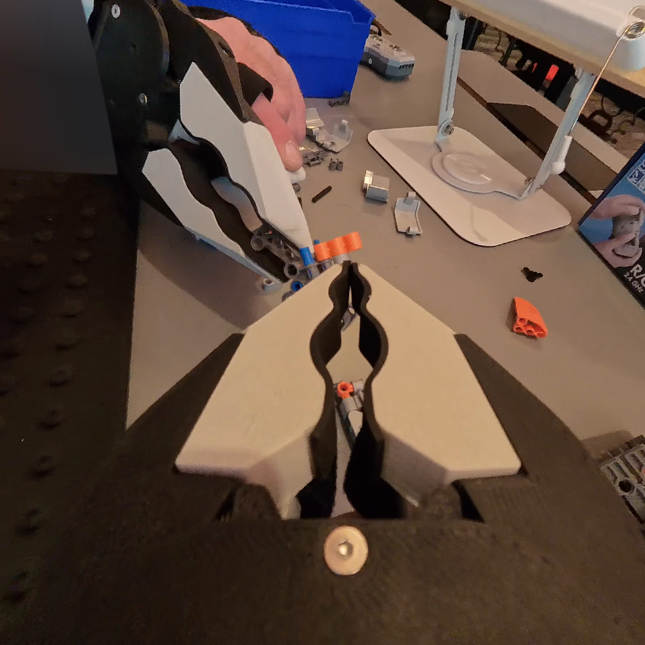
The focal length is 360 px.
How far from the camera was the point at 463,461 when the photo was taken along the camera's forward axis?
2.56 inches

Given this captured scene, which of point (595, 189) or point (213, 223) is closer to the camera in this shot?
point (213, 223)

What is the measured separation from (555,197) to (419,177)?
7.02 inches

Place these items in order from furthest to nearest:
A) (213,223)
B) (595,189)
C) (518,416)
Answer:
(595,189) > (213,223) > (518,416)

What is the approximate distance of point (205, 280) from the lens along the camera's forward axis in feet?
0.894

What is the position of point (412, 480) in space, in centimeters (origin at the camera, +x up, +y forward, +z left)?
(-3.0, 7.1, -1.8)

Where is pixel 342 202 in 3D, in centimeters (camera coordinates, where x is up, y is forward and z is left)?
(12.1, 35.2, -2.1)

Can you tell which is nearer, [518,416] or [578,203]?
[518,416]

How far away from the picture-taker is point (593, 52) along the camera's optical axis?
234 mm

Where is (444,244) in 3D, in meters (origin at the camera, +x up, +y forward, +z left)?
(0.076, 0.332, -0.117)

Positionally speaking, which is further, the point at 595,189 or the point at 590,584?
the point at 595,189

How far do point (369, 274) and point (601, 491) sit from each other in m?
0.082

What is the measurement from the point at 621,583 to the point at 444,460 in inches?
1.08

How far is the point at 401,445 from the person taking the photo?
0.226ft

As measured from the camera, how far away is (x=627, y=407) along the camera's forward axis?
249 millimetres

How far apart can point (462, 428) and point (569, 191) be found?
494mm

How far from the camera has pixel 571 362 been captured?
267 millimetres

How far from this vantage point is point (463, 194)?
0.384 metres

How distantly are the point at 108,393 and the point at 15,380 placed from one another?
0.042 metres

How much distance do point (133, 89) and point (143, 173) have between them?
4.1 cm

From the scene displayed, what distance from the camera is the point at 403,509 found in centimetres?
19.1

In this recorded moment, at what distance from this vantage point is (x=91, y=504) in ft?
0.209

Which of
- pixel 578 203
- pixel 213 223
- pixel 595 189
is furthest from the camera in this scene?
pixel 595 189
